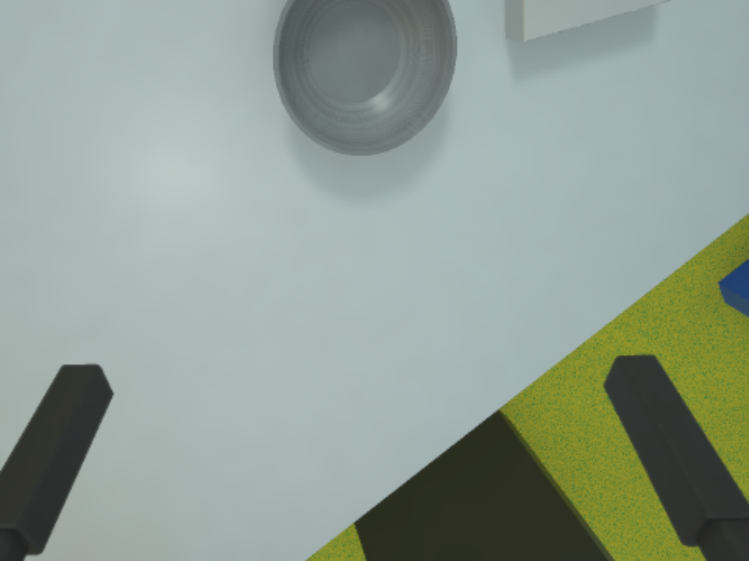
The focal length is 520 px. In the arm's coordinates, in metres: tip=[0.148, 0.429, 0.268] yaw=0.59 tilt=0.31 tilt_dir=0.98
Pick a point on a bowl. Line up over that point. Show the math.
Bowl: pixel (364, 69)
Where the gripper would land: (234, 104)
Offset right in the image ≈ 0.085 m
Offset up in the image ≈ 0.016 m
Image right, in the arm's axes = (cos(yaw), sin(yaw)) = (cos(0.59), sin(0.59)) = (0.831, 0.556)
Image up, in the arm's axes = (-sin(yaw), cos(yaw)) = (-0.556, 0.831)
Move = offset right × image right + offset up × image up = 0.085 × (0.831, 0.556) + 0.016 × (-0.556, 0.831) = (0.062, 0.061) m
Goal = tip + move = (0.148, 0.429) + (0.062, 0.061) = (0.210, 0.490) m
Distance to move = √(0.062² + 0.061²) = 0.087 m
Already lined up (within 0.02 m)? 0.087 ≥ 0.02, so no
